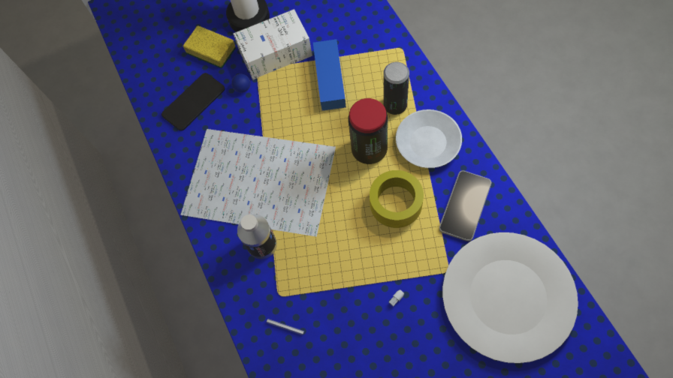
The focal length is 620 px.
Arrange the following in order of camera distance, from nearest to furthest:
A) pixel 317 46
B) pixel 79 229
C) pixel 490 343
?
pixel 490 343
pixel 317 46
pixel 79 229

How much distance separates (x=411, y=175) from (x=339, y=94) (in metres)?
0.25

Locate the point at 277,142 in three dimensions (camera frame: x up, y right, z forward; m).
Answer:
(0.104, -0.131, 1.366)

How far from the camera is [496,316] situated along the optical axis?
3.873 feet

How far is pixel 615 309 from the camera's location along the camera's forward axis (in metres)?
1.81

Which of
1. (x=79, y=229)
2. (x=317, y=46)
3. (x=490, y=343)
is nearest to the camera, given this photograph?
(x=490, y=343)

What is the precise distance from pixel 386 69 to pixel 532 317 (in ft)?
1.86

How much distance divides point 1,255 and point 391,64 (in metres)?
0.80

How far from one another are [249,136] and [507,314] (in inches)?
26.02

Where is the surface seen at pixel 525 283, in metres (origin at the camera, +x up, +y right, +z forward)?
(-0.183, 0.368, 1.201)

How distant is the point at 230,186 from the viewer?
1332 mm

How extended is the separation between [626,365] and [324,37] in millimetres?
949

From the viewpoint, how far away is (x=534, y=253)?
121.5cm

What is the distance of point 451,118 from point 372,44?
277 millimetres

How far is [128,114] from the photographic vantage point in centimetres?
219.9

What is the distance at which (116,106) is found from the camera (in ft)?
7.27

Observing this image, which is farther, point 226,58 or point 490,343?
point 226,58

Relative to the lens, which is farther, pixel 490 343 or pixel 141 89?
pixel 141 89

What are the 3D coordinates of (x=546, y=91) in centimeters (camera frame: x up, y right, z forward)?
(33.6, 71.9, 211.5)

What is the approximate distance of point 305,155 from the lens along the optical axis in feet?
4.42

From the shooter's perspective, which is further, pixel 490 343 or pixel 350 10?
pixel 350 10

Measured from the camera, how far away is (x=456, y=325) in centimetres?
116.7

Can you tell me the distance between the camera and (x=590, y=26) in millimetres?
2205
